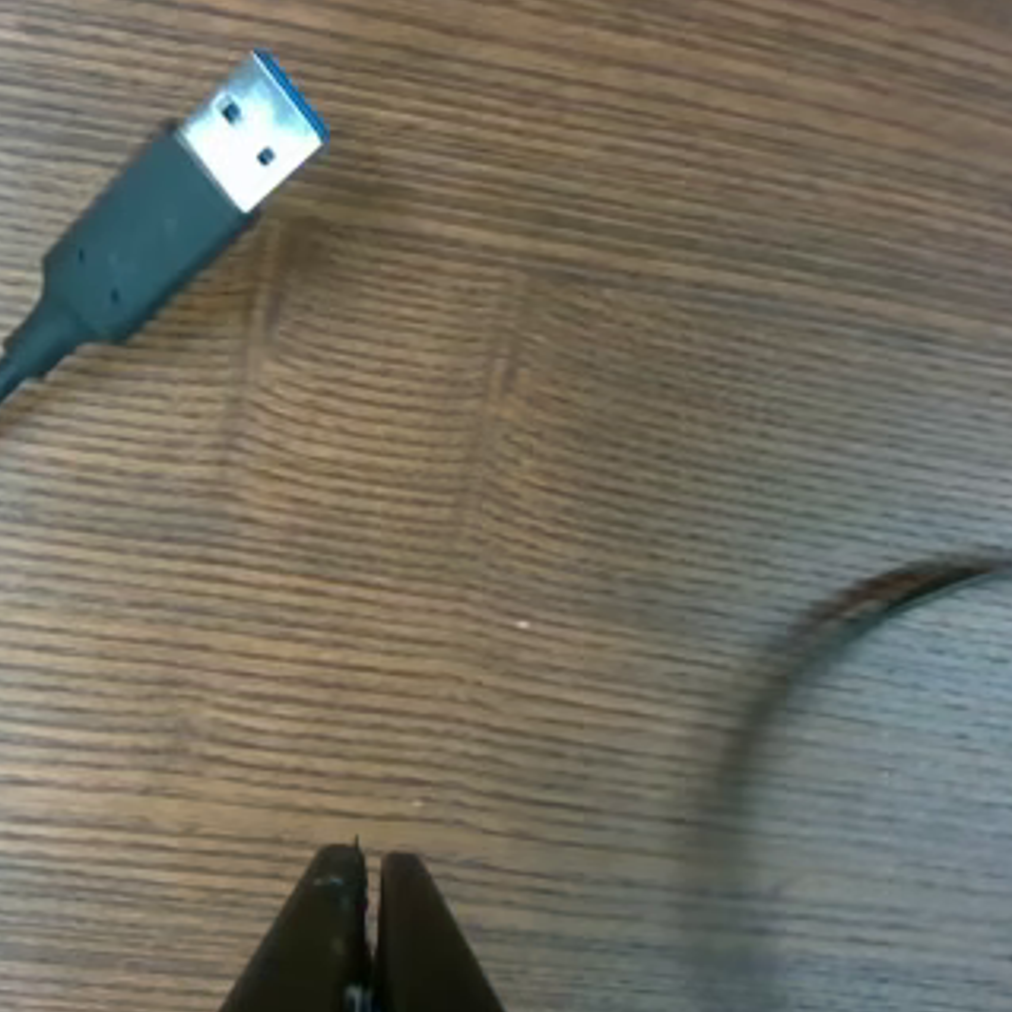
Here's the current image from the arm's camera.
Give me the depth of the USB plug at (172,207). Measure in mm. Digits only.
124
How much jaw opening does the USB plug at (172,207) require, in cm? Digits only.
1.5
